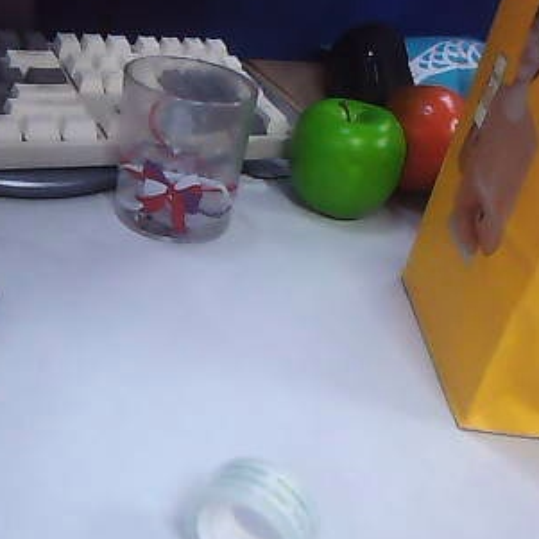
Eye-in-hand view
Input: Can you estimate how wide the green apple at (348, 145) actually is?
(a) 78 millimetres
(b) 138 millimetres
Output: (a) 78 millimetres
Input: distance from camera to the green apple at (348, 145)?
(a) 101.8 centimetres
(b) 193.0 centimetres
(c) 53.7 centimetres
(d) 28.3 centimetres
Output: (c) 53.7 centimetres
